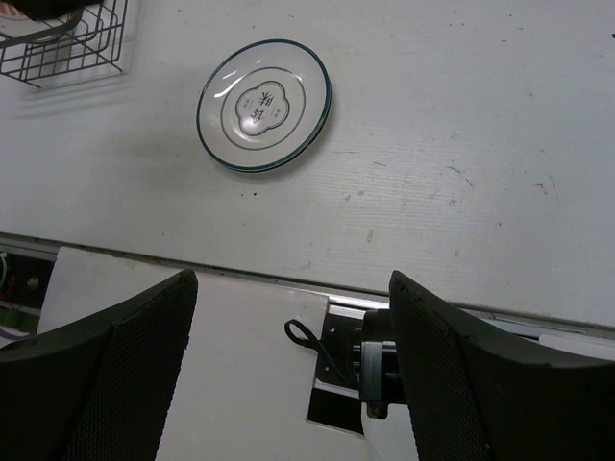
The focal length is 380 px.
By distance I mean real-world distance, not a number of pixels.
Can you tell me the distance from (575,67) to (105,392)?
49.1 centimetres

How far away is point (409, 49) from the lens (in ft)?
1.471

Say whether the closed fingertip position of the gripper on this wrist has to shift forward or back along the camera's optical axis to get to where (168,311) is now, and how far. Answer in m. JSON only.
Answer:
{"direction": "back", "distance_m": 0.033}

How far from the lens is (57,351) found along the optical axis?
0.070m

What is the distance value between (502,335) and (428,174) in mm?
349

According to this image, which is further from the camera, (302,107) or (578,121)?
(302,107)

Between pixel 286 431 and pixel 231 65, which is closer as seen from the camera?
pixel 286 431

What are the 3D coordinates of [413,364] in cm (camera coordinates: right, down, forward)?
(3.2, 3.9, 11.4)

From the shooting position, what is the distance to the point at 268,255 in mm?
448

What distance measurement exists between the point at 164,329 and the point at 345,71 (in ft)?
1.427

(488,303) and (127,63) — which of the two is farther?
(127,63)

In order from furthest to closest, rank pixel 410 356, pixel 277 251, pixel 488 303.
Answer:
1. pixel 277 251
2. pixel 488 303
3. pixel 410 356

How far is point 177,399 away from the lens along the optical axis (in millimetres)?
439

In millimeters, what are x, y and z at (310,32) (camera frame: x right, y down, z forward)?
(4, -272, 497)

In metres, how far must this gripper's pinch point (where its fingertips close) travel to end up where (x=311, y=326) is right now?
0.273

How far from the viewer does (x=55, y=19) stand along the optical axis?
1.073ft

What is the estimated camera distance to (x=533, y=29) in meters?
0.408

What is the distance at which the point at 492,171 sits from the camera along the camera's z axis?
15.40 inches

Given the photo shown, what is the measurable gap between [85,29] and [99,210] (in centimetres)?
34.0

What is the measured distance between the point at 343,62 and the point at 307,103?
0.234 ft

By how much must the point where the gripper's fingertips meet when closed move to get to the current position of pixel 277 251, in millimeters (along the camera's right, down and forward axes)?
(-30, 1, 296)

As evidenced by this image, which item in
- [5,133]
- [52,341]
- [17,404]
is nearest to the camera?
[17,404]

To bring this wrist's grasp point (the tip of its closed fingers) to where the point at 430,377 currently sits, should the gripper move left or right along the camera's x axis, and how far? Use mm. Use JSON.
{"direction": "right", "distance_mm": 39}

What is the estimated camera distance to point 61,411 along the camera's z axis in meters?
0.066

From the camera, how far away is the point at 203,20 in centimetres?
56.1

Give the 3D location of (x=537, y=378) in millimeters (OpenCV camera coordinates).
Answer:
(33, 21, 54)

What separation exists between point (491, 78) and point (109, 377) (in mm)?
460
